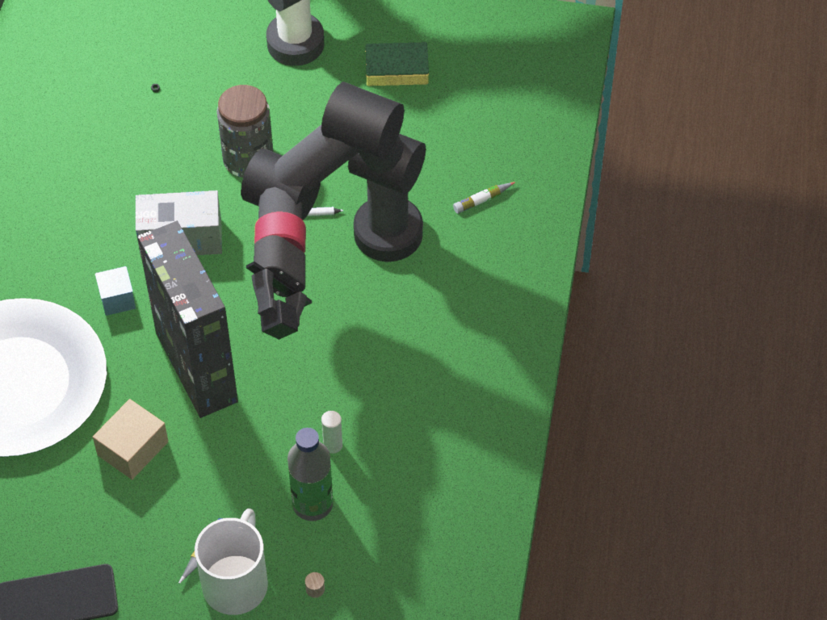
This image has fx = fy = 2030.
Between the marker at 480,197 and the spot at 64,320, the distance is 0.65 meters.
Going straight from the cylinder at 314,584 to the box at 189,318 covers 0.39 meters.
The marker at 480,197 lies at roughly 3.07 meters from the camera.
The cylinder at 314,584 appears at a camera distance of 2.70 meters.
